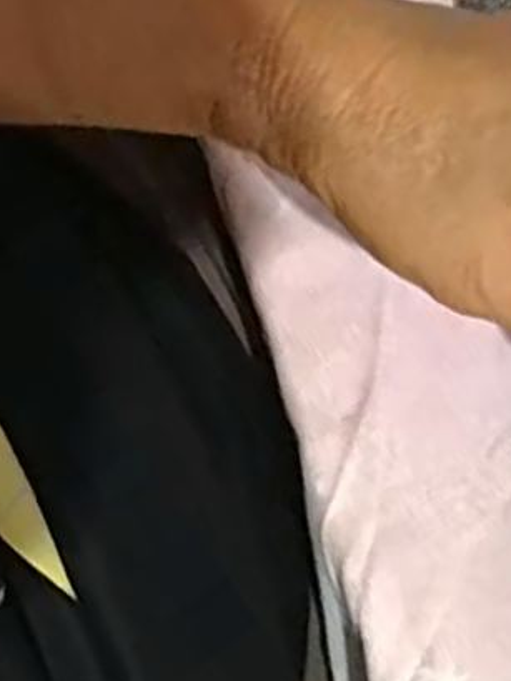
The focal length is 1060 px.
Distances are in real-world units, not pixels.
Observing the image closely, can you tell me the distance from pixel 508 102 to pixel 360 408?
126 millimetres

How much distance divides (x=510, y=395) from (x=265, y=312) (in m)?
0.080

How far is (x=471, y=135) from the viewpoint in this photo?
223 mm

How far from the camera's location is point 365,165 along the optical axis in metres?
0.231

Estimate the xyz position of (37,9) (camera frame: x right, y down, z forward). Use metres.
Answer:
(-0.052, -0.079, 0.256)

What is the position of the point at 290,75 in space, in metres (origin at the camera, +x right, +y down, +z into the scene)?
(0.008, -0.059, 0.235)

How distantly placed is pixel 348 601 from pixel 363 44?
0.542ft

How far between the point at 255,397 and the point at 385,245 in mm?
143

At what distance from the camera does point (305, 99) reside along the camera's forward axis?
0.234 meters

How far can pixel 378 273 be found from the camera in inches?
12.99

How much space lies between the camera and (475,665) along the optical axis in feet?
1.009

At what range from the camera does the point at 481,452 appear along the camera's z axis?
320 mm

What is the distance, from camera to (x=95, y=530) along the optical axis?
25.5cm

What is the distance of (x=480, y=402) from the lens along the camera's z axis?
12.74 inches

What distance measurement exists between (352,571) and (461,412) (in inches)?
2.31

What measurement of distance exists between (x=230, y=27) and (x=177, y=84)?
2.0 centimetres

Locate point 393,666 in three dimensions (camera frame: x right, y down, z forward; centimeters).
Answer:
(4.0, 9.5, 30.8)

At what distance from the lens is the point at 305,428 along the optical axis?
12.66 inches
